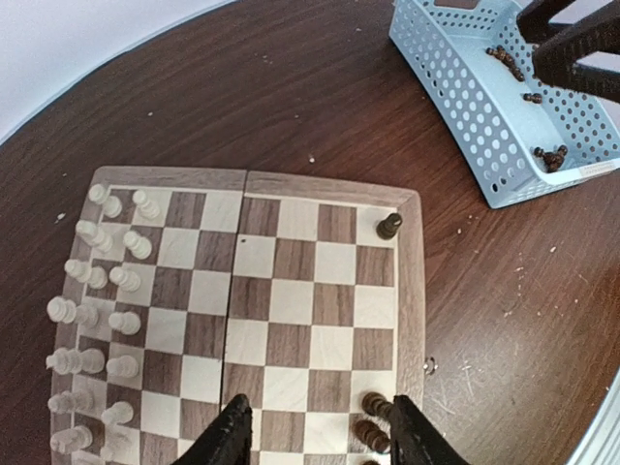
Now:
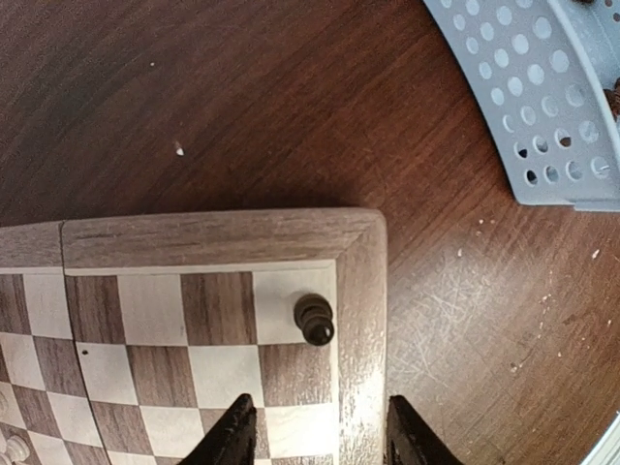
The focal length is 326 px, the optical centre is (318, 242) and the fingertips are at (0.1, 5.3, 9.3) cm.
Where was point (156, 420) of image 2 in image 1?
[281, 290]
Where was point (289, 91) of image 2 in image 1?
[369, 142]
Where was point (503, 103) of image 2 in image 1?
[476, 152]
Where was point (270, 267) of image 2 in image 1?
[365, 207]
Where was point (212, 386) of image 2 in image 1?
[326, 267]
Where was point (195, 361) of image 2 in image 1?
[318, 251]
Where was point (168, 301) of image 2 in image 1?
[309, 216]
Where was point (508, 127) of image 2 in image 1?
[480, 164]
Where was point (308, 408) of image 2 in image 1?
[380, 288]
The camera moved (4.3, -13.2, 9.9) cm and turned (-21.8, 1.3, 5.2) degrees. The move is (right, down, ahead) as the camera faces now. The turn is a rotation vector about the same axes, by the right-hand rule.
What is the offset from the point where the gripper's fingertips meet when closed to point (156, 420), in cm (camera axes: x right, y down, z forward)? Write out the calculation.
Match in image 1: (281, 290)
Lens distortion: too large to triangulate
Depth by eye ≈ 12.3 cm
Right of the camera ≈ -7.5 cm
Down from the camera ≈ 8.3 cm
Offset = (right, down, depth) − fingertips = (-7.5, 8.3, 12.3) − (0.1, 5.3, 9.3) = (-7.6, 3.0, 3.0) cm
Between the fingers? no
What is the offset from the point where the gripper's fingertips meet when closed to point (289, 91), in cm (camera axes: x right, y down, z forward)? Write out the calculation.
Match in image 1: (369, 142)
Lens distortion: significant, but it mostly cancels in the depth
Without the rotation = (369, 142) rotated by (21.8, -1.3, -5.2) degrees = (354, -25)
Shift in y = -25 − 91 = -116 px
Pixels from centre = -25 − 242 = -267 px
Depth = (focal length × move down − pixels from centre × move ahead) / shift = (326 × (-13.2) − (-267) × 9.9) / (-116) = (-4303.2 − (-2643.3)) / (-116) = -1659.9 / (-116) = 14.3 cm
Right of the camera ≈ -1.4 cm
Down from the camera ≈ -7.1 cm
Offset = (right, down, depth) − fingertips = (-1.4, -7.1, 14.3) − (0.1, 5.3, 9.3) = (-1.5, -12.4, 5.0) cm
Between the fingers? no
